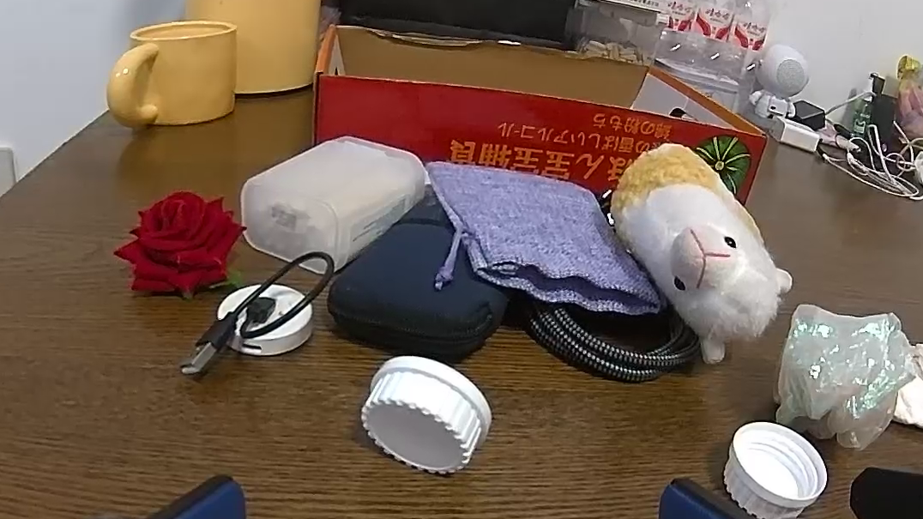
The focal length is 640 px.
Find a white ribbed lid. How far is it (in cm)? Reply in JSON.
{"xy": [421, 412], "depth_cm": 18.8}
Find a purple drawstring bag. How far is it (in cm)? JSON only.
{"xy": [536, 234], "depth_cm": 28.4}
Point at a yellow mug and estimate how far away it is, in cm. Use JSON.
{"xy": [174, 75], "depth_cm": 44.7}
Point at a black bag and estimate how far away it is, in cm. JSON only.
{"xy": [383, 299], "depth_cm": 24.8}
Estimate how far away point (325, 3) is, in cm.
67.1
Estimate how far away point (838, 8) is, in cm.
76.3
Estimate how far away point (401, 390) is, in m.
0.191
